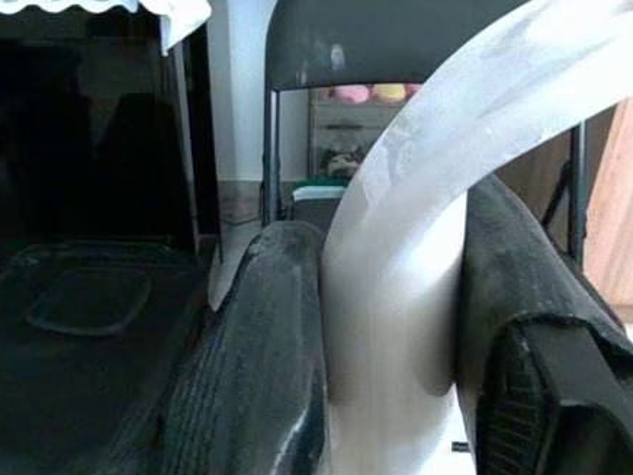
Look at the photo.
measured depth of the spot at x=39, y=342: 32.8 inches.
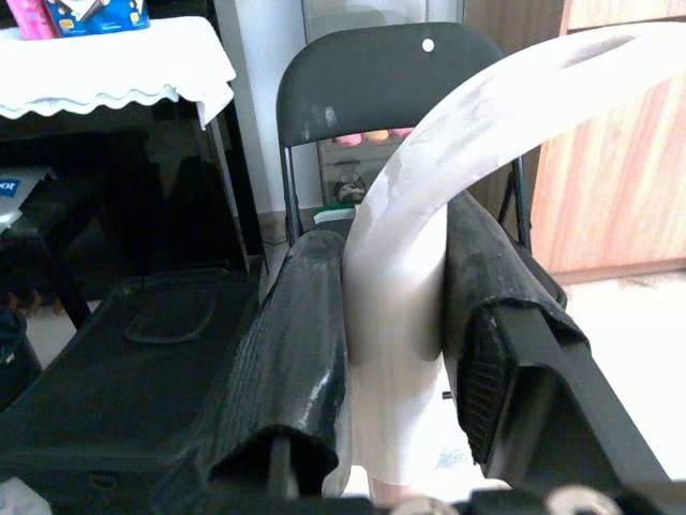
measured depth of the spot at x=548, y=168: 38.2 inches.
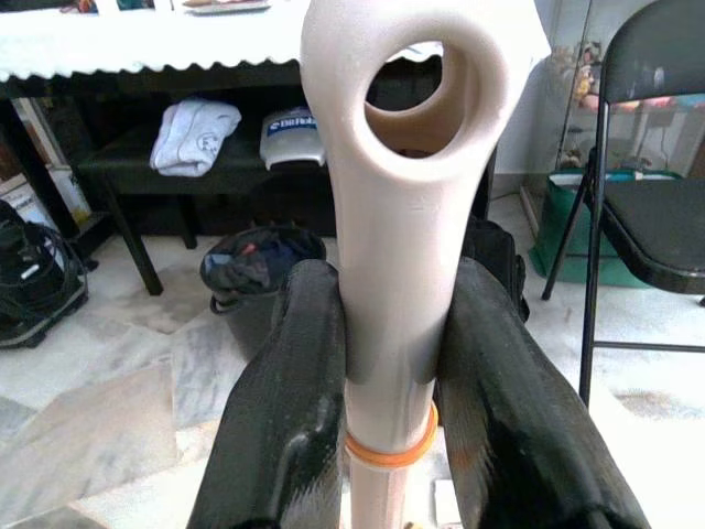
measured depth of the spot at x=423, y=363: 3.3 inches.
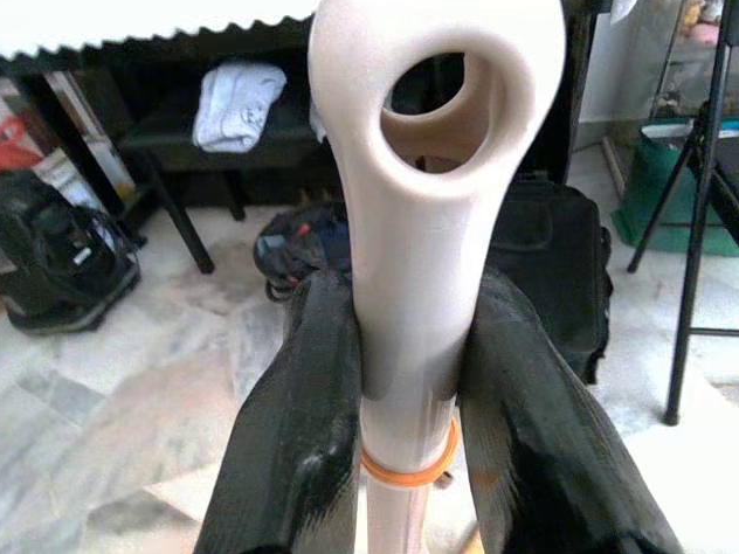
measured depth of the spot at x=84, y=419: 41.2 inches.
